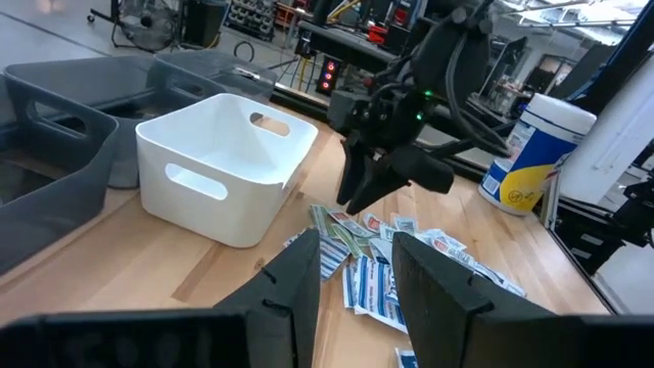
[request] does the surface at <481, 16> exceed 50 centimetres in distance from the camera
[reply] no
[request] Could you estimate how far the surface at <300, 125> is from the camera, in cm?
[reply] about 45.6 centimetres
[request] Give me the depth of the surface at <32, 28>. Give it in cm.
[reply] about 279.3 centimetres
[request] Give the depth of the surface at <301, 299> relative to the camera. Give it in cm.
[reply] about 7.0 centimetres
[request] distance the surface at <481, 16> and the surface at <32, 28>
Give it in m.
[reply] about 3.860 metres
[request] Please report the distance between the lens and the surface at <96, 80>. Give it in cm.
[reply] about 42.1 centimetres
